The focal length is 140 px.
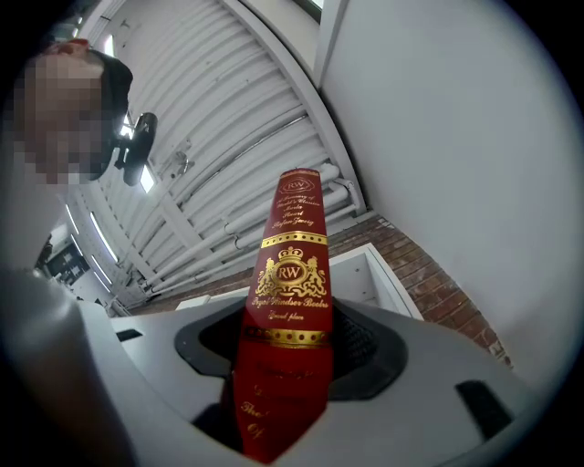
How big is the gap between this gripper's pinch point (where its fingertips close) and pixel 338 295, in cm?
41.5

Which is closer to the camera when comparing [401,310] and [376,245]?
[401,310]

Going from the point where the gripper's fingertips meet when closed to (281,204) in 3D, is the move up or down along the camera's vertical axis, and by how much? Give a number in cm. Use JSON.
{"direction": "up", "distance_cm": 7.6}

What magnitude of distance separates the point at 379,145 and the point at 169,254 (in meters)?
3.010

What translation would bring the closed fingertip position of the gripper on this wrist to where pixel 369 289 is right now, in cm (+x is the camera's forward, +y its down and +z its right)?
(31.8, 15.0, 28.2)

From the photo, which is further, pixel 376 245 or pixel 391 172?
pixel 376 245

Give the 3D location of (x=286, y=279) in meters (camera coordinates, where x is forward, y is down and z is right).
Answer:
(0.079, 0.028, -0.002)

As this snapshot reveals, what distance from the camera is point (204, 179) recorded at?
1.351 metres

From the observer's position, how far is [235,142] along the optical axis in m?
1.145

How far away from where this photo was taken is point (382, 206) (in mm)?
865

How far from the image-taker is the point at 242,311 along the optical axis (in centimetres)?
7.7

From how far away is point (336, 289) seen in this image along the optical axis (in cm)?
42.8

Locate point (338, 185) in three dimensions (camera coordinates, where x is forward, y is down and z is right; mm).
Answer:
(1007, -361, 376)

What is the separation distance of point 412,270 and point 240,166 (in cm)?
156.0

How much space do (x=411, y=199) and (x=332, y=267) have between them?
0.531 meters

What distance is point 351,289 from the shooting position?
0.425 m

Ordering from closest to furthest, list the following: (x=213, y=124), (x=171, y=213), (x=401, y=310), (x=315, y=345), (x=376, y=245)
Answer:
(x=315, y=345)
(x=401, y=310)
(x=376, y=245)
(x=213, y=124)
(x=171, y=213)

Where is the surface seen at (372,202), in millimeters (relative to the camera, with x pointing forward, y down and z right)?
(1024, -239, 677)

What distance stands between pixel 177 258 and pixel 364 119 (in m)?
2.166

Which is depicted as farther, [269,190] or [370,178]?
[269,190]

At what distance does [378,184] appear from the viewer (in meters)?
0.798

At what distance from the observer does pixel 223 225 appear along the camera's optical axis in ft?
5.208

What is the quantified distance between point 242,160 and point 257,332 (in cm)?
148.4

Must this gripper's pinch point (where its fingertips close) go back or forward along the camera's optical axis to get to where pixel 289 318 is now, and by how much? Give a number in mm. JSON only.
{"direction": "back", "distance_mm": 40}

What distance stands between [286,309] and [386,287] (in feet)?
0.913

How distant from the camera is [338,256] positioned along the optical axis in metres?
0.403

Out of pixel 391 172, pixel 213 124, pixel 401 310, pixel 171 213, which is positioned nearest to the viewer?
pixel 401 310
